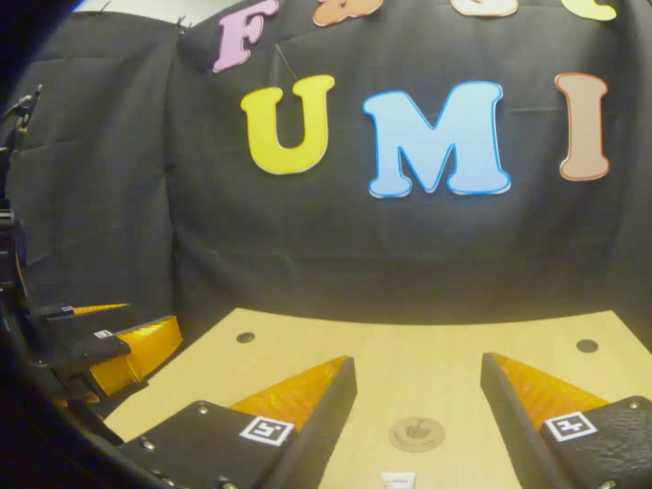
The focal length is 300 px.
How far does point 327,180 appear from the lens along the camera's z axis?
2.576ft

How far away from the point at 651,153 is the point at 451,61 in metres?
0.627

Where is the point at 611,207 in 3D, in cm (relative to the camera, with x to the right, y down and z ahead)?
(71.0, -9.9, 46.9)

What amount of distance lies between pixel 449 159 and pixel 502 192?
6.43 inches

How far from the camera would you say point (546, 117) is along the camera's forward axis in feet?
1.613

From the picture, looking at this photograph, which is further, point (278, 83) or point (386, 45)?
point (278, 83)

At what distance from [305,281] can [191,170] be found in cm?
62.5

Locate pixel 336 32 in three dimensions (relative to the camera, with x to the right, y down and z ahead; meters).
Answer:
(-0.033, -0.721, 0.676)

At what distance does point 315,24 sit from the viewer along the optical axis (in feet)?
2.291

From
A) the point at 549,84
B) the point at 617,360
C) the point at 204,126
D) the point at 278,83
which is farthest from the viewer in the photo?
the point at 204,126

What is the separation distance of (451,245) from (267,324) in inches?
23.09

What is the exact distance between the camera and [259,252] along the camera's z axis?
3.072 ft

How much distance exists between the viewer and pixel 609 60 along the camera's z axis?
339 millimetres

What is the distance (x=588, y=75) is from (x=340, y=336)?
1.047 metres

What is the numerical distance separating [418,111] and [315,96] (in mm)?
309

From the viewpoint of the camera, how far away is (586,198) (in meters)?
0.498

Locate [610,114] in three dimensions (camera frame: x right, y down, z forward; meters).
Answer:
(0.692, -0.384, 0.401)

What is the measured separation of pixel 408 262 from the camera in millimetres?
745

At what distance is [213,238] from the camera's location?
1008 millimetres

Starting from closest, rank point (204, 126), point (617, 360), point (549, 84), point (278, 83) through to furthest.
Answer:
point (617, 360) → point (549, 84) → point (278, 83) → point (204, 126)

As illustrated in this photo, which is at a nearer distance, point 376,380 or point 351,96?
point 376,380

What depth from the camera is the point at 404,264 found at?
0.751 metres

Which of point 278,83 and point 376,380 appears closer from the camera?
point 376,380
